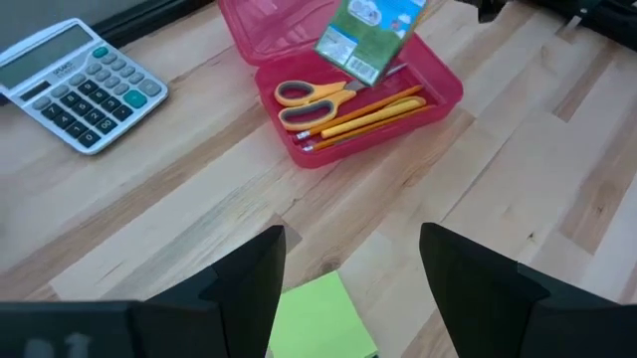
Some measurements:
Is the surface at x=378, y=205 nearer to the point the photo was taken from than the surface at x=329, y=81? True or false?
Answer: true
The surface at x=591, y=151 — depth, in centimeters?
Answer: 39.2
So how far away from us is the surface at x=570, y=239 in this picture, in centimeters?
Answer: 33.4
